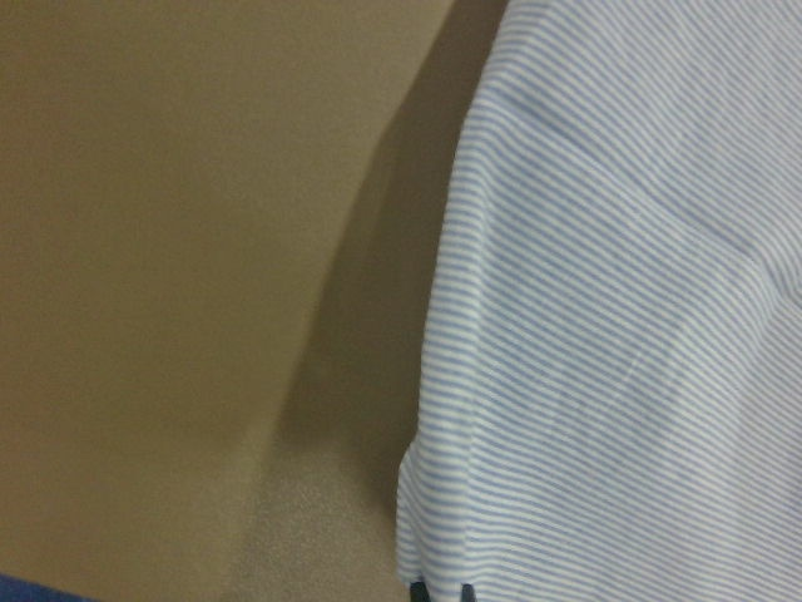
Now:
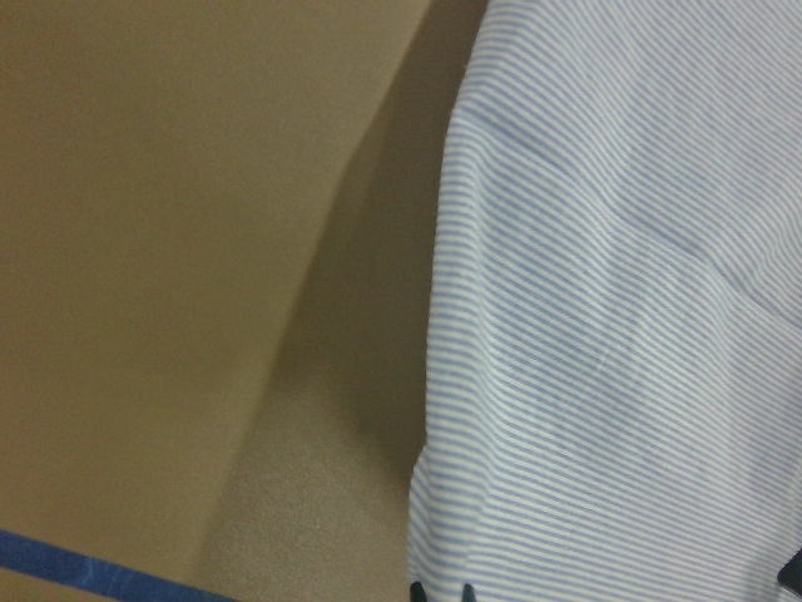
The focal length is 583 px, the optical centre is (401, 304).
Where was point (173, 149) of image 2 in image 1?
[180, 149]
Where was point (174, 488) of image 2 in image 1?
[177, 521]
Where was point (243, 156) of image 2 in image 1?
[257, 157]
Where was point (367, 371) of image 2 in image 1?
[388, 392]
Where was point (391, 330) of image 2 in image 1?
[414, 348]
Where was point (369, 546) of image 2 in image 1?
[386, 580]
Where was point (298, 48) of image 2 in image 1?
[319, 38]
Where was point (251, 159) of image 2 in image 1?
[265, 161]
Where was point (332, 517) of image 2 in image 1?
[348, 550]
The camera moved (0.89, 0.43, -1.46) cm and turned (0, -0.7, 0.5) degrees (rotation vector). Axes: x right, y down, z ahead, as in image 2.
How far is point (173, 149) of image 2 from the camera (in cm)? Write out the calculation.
Same point in image 1: (180, 149)
Lens distortion: small
With the camera's turn undone = (180, 149) rotated by (0, 0.7, -0.5) degrees = (187, 152)
Shift in x = 187 - 173 = 14 px
Pixels from centre = 187 - 401 = -214 px
Depth = (focal length * move right - pixels from centre * move ahead) / shift = (583 * 0.89 - (-214) * (-1.46)) / 14 = (518.87 - 312.44) / 14 = 206.43 / 14 = 14.7 cm
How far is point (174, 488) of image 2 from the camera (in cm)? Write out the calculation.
Same point in image 1: (177, 521)
Lens distortion: small
With the camera's turn undone = (177, 521) rotated by (0, 0.7, -0.5) degrees = (187, 522)
Shift in y = 522 - 488 = 34 px
Pixels from centre = 522 - 304 = 218 px
Depth = (focal length * move down - pixels from centre * move ahead) / shift = (583 * 0.43 - 218 * (-1.46)) / 34 = (250.69 - (-318.28)) / 34 = 568.97 / 34 = 16.7 cm
